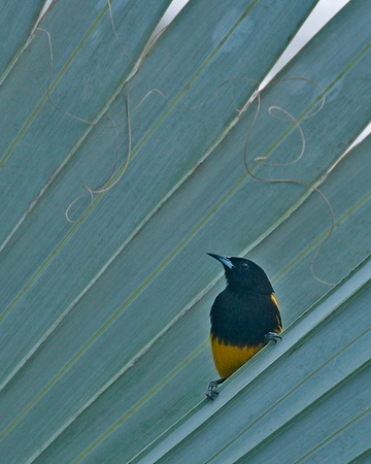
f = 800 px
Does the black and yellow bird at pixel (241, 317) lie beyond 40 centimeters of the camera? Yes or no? yes
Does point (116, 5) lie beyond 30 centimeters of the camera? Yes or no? yes
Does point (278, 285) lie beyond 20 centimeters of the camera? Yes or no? yes
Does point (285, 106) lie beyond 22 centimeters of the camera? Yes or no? yes
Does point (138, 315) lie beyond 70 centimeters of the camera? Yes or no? no
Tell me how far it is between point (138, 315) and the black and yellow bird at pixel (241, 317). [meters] Approximately 0.136 meters.
